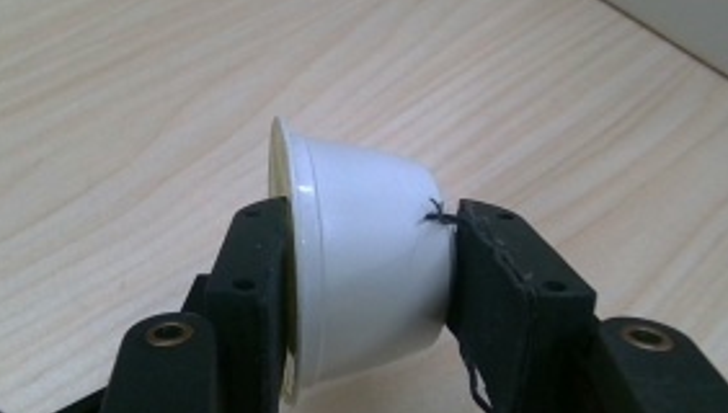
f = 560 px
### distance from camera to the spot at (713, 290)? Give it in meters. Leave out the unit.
0.170

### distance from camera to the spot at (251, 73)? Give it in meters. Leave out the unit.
0.209

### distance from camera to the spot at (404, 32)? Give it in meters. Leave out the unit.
0.226

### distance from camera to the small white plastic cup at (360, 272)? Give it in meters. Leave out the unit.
0.091

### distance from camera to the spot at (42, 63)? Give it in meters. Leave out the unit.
0.206

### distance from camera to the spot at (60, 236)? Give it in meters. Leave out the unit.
0.166

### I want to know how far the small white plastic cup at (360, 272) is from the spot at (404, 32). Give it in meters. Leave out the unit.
0.157

